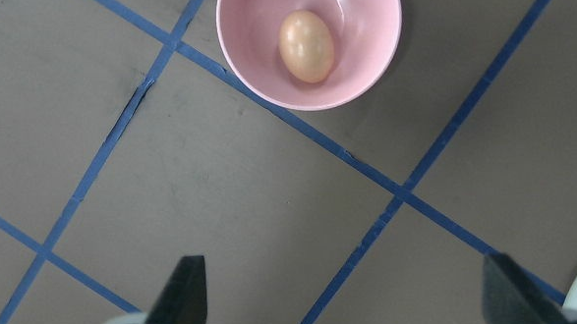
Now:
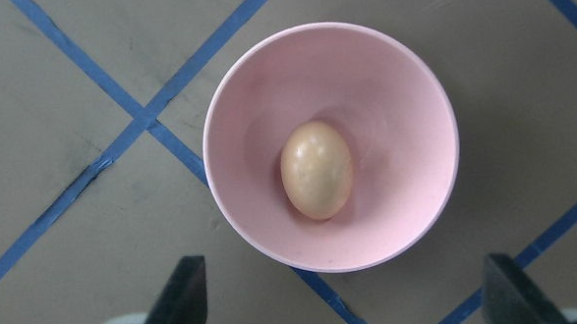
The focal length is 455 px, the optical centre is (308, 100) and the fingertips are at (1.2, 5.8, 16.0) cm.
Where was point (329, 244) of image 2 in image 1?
[324, 96]
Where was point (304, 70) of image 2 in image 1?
out of view
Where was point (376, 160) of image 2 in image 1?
[349, 32]
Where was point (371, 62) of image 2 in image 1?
out of view
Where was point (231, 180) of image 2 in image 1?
[245, 64]
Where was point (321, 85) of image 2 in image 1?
out of view
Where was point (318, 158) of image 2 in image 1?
[305, 36]
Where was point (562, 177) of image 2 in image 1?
[494, 19]
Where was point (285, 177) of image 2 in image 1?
[284, 56]
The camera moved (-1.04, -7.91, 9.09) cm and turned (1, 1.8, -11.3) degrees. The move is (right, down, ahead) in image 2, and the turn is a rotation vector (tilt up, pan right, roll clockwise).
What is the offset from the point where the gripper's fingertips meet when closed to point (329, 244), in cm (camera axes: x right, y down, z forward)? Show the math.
Match in image 1: (324, 96)
Lens distortion: small
Without the rotation = (324, 96) rotated by (-1, -1.8, 11.3) degrees = (309, 106)
Parallax in y = 106 - 244 = -138 px
Pixels from centre = 106 - 100 = 6 px
Depth = (focal length * move down - pixels from centre * move ahead) / parallax = (455 * (-7.91) - 6 * 9.09) / (-138) = (-3599.05 - 54.54) / (-138) = -3653.59 / (-138) = 26.5 cm
Right of the camera = (x - centre x) * depth / focal length = (329 - 308) * 26.5 / 455 = 1.2 cm
Down from the camera = (y - centre y) * depth / focal length = (244 - 100) * 26.5 / 455 = 8.4 cm
From the fingertips = (right, down, depth) - fingertips = (1.2, 8.4, 26.5) - (1.2, 5.8, 16.0) = (0.0, 2.6, 10.5) cm
Would closing now pinch that exact spot? no
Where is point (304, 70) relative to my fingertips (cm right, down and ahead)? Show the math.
Match in image 1: out of view, so can't triangulate
Depth by eye ~ 27.3 cm
Right of the camera = (x - centre x) * depth / focal length = (304 - 308) * 27.3 / 455 = -0.2 cm
Down from the camera = (y - centre y) * depth / focal length = (70 - 100) * 27.3 / 455 = -1.8 cm
From the fingertips = (right, down, depth) - fingertips = (-0.2, -1.8, 27.3) - (1.2, 5.8, 16.0) = (-1.4, -7.6, 11.3) cm
Would closing now pinch that exact spot? no
